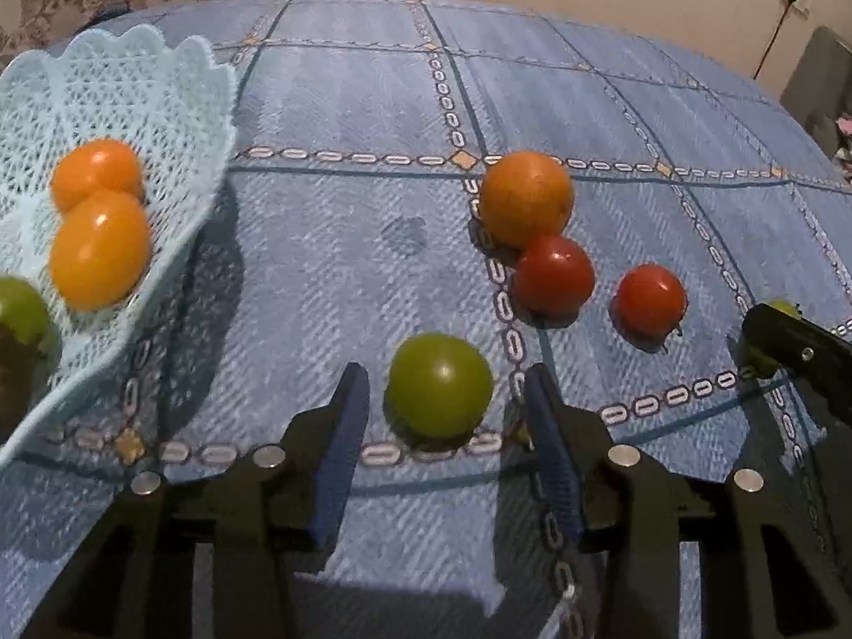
To reach the pale blue lattice basket at (162, 111), does the green tomato at (441, 382) need to go left or right, judging by the image? left
Going by the image alone, is the red tomato at (554, 281) on the right or the left of the pale blue lattice basket at (162, 111)? right
Is the green tomato at (441, 382) over 0.016 m wide? Yes
In terms of the image's left and right, which way does the red tomato at (554, 281) go to reach the small orange at (100, 249)? left
Is the red tomato at (554, 281) less broad than 0.059 m? Yes
Moving the small orange at (100, 249) toward the pale blue lattice basket at (162, 111): up or down, as seen in the picture? up
